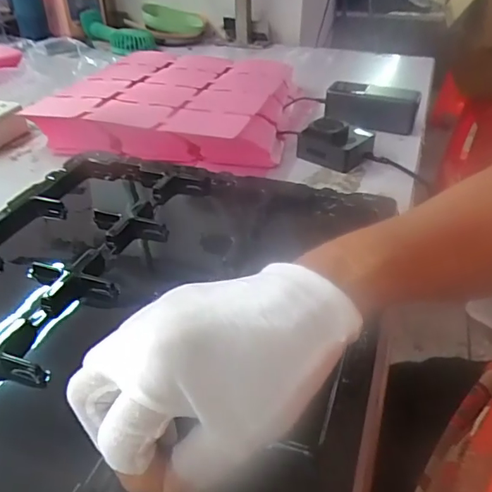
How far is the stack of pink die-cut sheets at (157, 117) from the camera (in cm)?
71.7
